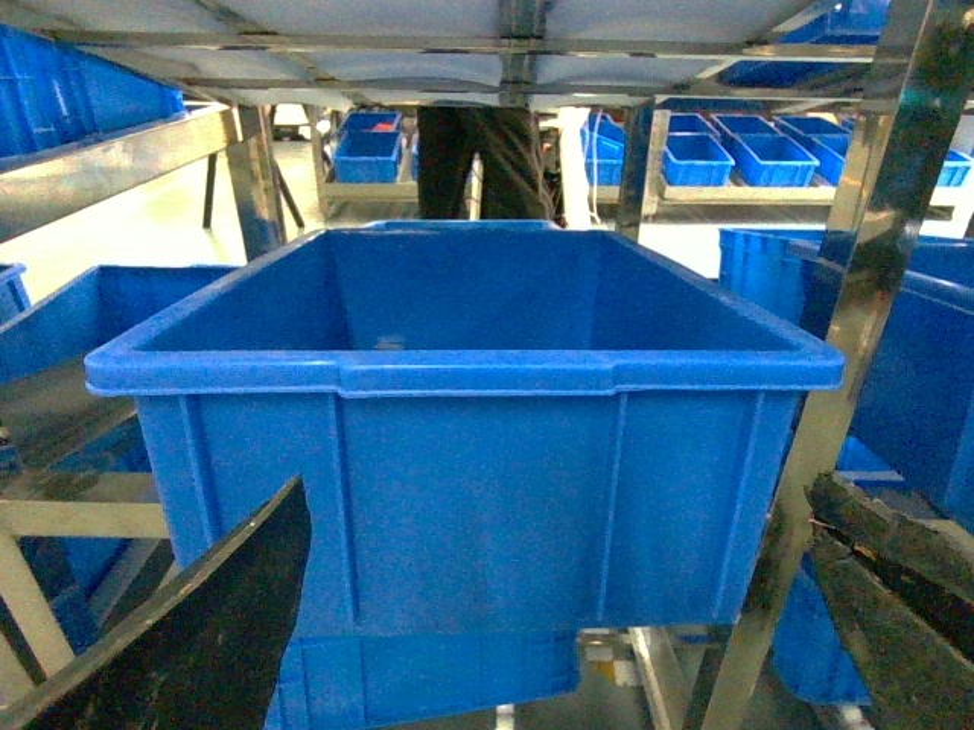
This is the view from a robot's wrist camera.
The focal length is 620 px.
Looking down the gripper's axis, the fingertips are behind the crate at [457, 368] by 6.2 inches.
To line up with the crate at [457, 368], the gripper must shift left.
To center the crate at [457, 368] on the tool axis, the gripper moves 1.0 inches left and 2.4 inches down.
